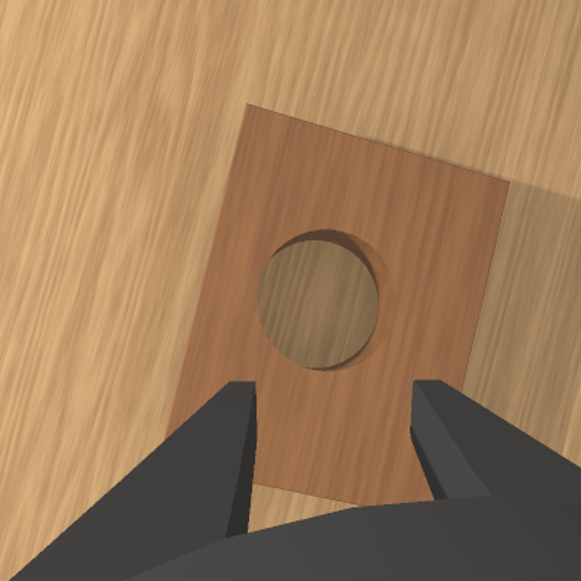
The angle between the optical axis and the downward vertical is 9°.
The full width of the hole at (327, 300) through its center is 1.7 inches.
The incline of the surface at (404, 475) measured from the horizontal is 0°.
